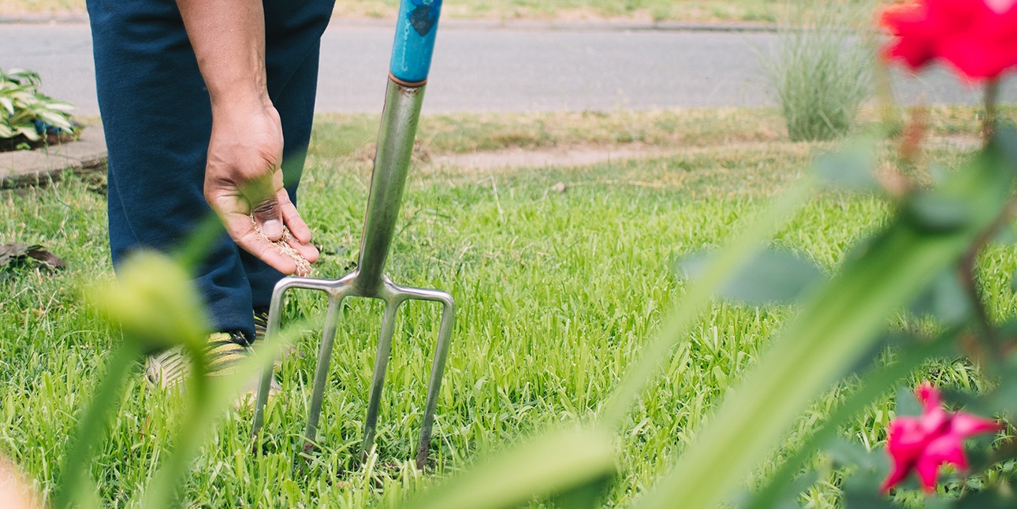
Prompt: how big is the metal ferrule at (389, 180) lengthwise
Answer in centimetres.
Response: 19.5 cm

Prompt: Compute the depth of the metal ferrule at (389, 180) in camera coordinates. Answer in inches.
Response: 42.6 in

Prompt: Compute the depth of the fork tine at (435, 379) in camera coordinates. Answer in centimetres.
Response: 115.0 cm

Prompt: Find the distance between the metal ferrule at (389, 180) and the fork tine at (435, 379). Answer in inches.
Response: 8.2 in

